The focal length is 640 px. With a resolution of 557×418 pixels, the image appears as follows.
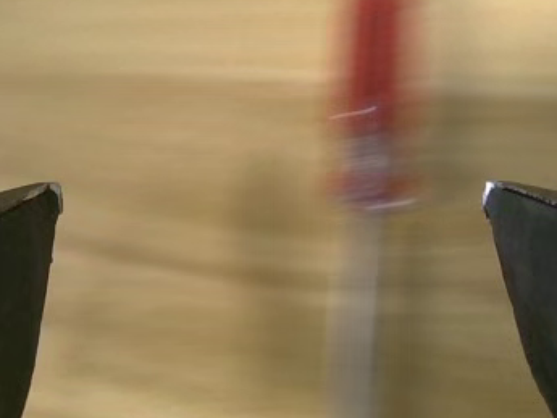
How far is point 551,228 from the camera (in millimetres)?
90

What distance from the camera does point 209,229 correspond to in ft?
0.662

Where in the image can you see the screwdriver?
(373, 100)

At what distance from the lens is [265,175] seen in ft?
0.680

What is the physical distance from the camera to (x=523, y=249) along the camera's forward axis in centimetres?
9.8

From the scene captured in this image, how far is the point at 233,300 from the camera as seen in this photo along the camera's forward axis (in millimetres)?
189

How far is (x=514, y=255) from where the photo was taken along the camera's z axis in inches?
3.97

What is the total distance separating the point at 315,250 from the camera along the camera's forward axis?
0.192 meters

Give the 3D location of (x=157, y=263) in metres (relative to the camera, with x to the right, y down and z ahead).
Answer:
(-0.038, 0.017, 0.198)

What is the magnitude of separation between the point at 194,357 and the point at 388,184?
0.249 feet

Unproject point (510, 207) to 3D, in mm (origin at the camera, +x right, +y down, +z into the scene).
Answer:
(36, 0, 102)

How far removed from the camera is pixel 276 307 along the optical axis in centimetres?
18.6
